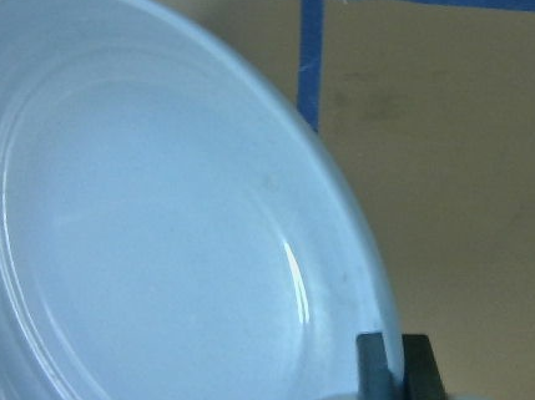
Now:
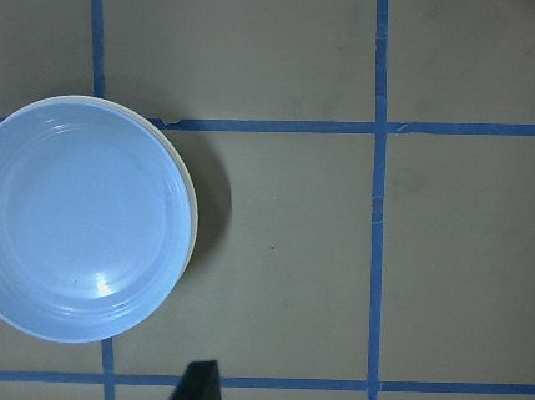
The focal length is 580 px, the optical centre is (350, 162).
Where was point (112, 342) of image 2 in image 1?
out of view
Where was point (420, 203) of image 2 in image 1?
[387, 146]
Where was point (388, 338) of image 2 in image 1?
hidden
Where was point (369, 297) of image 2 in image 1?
hidden
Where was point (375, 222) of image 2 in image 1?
hidden
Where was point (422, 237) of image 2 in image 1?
[386, 210]
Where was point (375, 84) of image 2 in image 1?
out of view
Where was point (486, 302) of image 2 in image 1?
[502, 344]
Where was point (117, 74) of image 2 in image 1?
out of view
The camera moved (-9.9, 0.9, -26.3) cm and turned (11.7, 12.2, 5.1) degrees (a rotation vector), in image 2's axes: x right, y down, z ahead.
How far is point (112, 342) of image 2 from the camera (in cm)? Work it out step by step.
Match in image 1: out of view, so can't triangulate
Depth by eye ~ 54.0 cm
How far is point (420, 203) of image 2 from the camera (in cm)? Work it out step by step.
Match in image 1: (387, 146)
Lens distortion: small
Without the rotation = (387, 146) rotated by (-11.7, -12.2, -5.1) degrees = (266, 269)
Shift in x = 266 - 420 = -154 px
Pixels from centre = 266 - 350 = -84 px
Depth = (focal length * move right - pixels from centre * move ahead) / shift = (580 * (-9.9) - (-84) * (-26.3)) / (-154) = (-5742 - 2209.2) / (-154) = -7951.2 / (-154) = 51.6 cm
